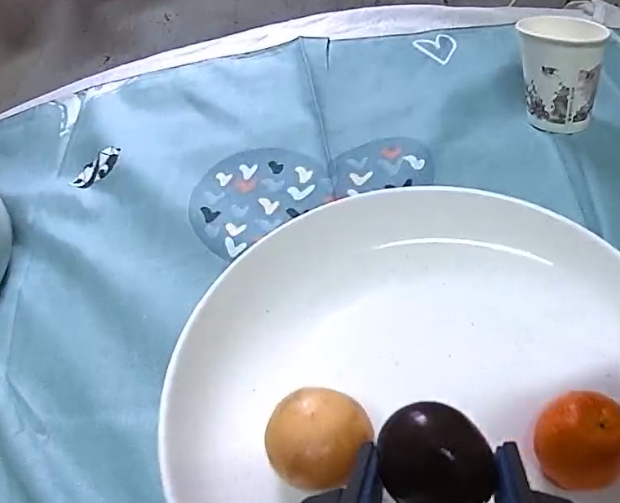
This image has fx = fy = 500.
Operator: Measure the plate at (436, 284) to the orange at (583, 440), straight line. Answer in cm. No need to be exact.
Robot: 12
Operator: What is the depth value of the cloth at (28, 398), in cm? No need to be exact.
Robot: 26
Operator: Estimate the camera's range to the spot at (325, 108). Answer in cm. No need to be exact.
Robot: 39
